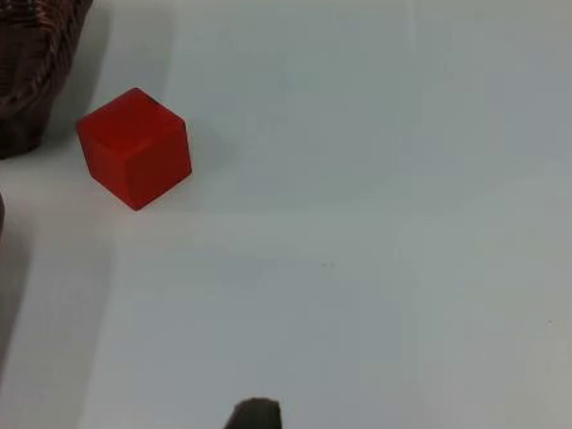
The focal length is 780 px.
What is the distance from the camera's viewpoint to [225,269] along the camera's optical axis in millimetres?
486

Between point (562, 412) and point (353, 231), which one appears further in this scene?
point (353, 231)

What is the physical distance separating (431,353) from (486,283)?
62 millimetres

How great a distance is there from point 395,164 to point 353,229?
0.221 feet

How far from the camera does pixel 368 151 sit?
0.552m

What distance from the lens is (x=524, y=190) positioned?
1.718 ft

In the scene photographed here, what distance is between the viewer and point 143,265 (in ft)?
1.607

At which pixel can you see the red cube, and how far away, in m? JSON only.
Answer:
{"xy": [136, 147], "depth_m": 0.493}

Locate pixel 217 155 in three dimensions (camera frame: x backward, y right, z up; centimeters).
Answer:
(-55.3, -4.8, 4.1)

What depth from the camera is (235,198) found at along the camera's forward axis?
526 millimetres

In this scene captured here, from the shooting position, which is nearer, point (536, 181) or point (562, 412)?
point (562, 412)

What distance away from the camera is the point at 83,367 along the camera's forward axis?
442 millimetres

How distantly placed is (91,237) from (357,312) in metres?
0.177

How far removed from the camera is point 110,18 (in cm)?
66.3

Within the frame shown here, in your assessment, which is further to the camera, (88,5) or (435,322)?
(88,5)

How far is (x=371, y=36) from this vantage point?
64.1 cm

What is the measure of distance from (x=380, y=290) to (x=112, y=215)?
181 millimetres

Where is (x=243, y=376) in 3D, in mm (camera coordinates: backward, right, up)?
(-435, -24, -90)
